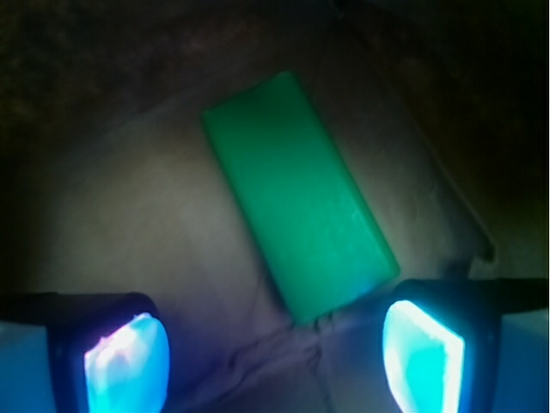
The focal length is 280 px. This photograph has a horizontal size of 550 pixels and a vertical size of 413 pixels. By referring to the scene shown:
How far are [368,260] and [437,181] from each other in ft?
0.118

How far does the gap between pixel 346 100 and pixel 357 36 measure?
0.080ft

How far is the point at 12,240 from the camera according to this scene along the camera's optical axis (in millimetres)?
87

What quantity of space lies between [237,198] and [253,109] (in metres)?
0.025

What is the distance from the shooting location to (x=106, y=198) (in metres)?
0.088

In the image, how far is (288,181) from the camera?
0.250ft

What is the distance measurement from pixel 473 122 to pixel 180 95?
95mm

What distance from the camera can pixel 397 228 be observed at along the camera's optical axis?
0.272 feet

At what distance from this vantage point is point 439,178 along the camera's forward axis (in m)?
0.085

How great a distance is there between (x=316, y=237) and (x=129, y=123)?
0.225 ft

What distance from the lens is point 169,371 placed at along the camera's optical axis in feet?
0.265

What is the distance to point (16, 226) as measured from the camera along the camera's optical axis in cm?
8.7

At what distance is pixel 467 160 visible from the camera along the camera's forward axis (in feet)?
0.279

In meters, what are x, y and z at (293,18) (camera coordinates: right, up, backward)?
(0.011, 0.065, -0.092)

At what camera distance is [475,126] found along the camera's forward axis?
0.281 ft

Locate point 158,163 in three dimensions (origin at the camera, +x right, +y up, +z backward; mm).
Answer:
(-32, 15, -89)

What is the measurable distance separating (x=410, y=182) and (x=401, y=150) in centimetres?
1.1

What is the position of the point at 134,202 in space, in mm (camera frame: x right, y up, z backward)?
(-39, 3, -87)
